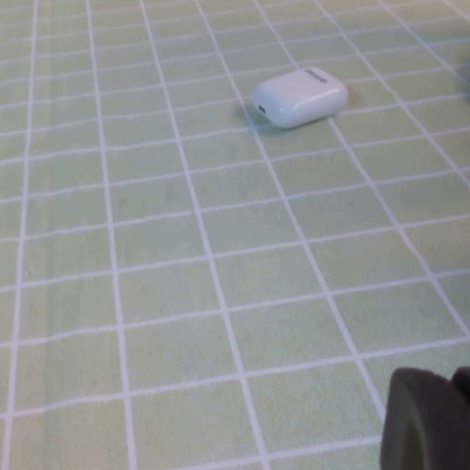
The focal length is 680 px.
Prompt: Check whether the width of the white earbud case near x=300, y=97 is under 2 centimeters. Write 1 for yes and 0 for no.
Response: 0

